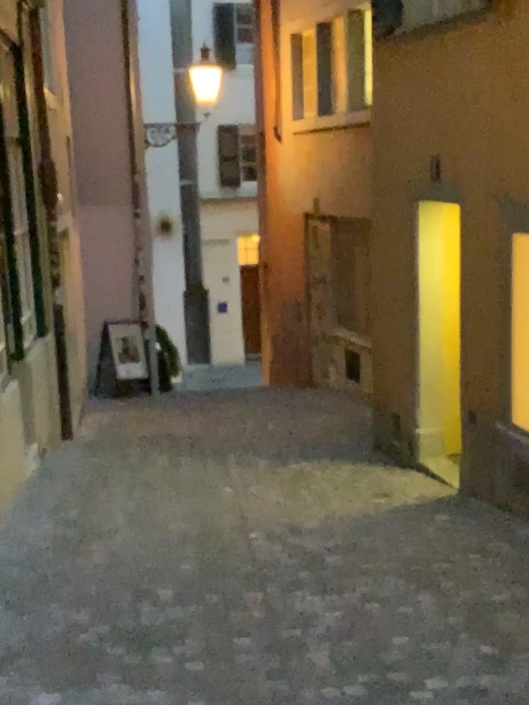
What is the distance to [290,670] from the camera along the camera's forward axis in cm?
397

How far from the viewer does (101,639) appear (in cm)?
432

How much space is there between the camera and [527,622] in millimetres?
4397

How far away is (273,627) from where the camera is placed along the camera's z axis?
444 cm
